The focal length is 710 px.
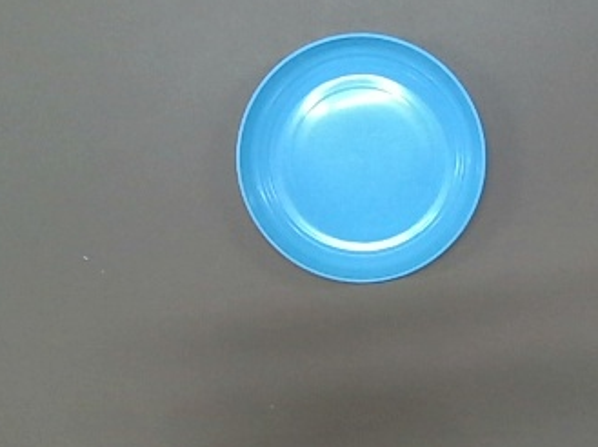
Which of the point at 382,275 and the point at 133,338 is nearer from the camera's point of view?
the point at 382,275

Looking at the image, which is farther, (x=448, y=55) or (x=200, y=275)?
(x=200, y=275)

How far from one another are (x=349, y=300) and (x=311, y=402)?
0.095 metres

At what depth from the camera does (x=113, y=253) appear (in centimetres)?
61.2

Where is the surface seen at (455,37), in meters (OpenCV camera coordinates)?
(0.127, -0.152, 0.561)

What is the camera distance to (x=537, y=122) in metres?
0.562

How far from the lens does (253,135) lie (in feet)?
1.861

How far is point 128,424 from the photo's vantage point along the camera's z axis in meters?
0.628

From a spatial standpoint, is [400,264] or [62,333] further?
[62,333]

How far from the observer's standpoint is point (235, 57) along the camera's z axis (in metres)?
0.582

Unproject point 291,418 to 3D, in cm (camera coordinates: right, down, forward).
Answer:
(-0.5, 16.8, 61.2)

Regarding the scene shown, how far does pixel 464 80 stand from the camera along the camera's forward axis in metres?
0.565

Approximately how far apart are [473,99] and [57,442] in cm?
46.3

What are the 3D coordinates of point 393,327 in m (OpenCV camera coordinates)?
(0.081, 0.089, 0.594)

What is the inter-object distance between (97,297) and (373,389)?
0.248 metres

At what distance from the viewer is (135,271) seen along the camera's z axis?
24.09 inches

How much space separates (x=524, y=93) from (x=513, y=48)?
0.124ft

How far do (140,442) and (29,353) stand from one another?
122 millimetres

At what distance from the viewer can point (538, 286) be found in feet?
1.891

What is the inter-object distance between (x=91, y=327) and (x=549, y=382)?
15.52 inches

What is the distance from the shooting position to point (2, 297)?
2.057 feet
